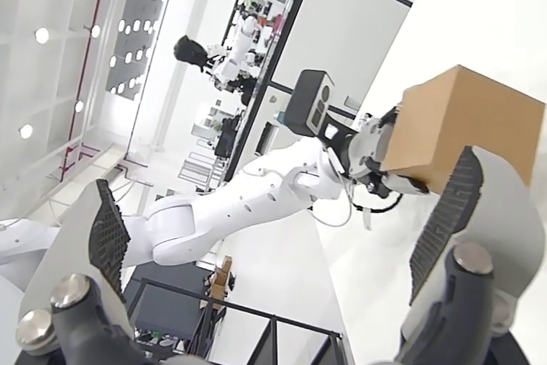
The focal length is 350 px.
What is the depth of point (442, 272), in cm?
7.9
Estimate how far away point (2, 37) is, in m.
4.401
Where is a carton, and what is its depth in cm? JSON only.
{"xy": [465, 126], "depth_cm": 24.3}
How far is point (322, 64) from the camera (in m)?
1.023
